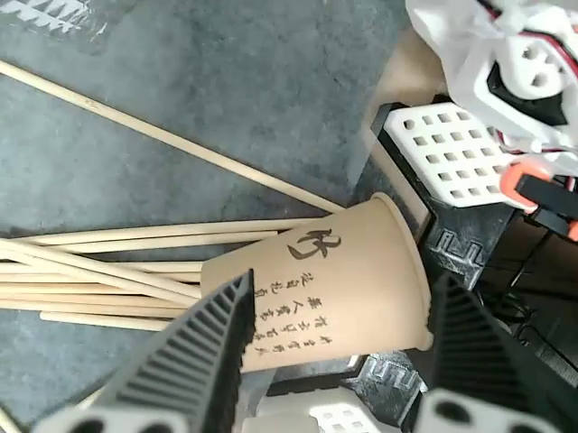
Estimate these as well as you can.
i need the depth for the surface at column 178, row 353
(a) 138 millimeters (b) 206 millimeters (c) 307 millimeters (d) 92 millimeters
d
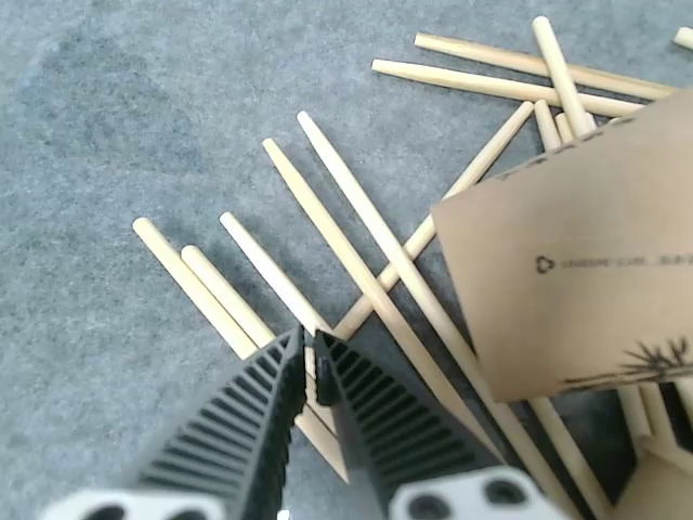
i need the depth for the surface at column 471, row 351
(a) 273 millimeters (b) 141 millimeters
b
